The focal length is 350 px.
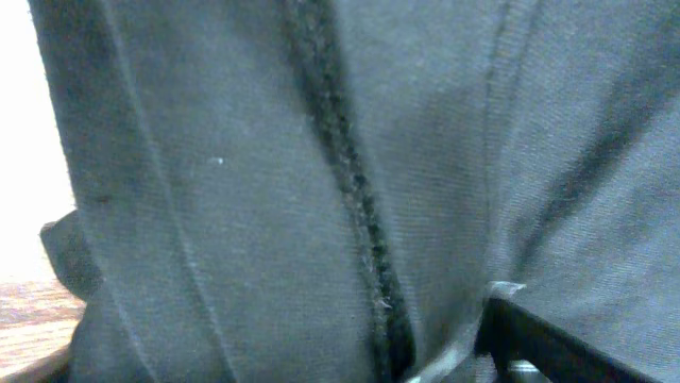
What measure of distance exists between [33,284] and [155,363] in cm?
6.0

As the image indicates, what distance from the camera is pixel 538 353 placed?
7.1cm

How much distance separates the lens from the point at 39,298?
9.3 centimetres

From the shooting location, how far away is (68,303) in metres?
0.095

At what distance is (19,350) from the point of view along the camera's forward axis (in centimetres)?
9.6

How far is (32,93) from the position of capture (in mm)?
78

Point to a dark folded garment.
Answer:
(213, 160)

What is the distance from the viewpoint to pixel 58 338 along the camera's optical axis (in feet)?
0.320

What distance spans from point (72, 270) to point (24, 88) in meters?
0.043

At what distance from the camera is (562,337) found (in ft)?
0.228

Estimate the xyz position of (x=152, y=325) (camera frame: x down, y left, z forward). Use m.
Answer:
(0.023, 0.031, 0.057)

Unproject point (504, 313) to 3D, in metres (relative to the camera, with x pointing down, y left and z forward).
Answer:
(0.031, -0.042, 0.085)

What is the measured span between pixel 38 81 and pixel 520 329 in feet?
0.404

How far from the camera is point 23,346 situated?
0.096m
